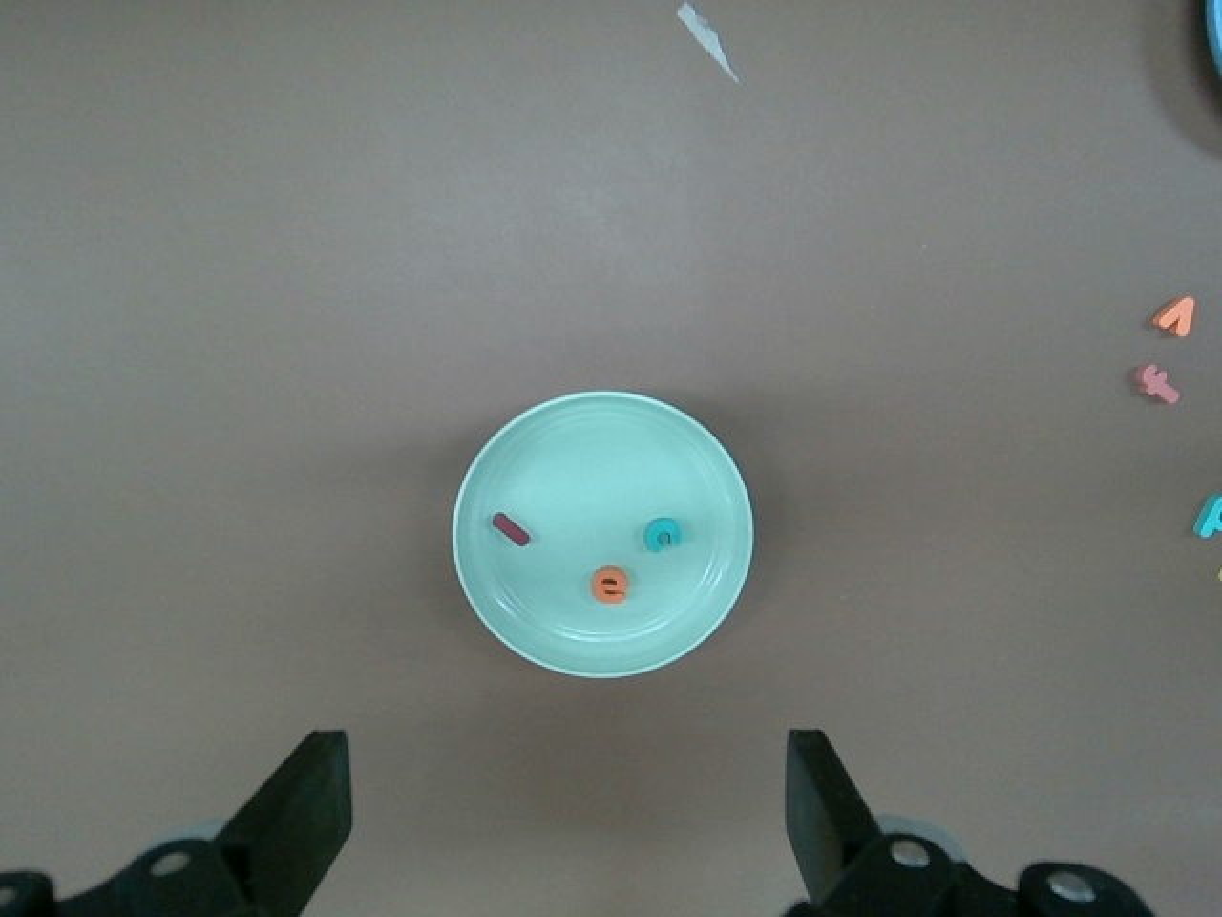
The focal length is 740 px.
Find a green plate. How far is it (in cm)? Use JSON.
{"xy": [592, 467], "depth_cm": 49.8}
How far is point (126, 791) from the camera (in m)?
0.540
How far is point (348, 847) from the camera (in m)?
0.559
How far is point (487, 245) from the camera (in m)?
0.468
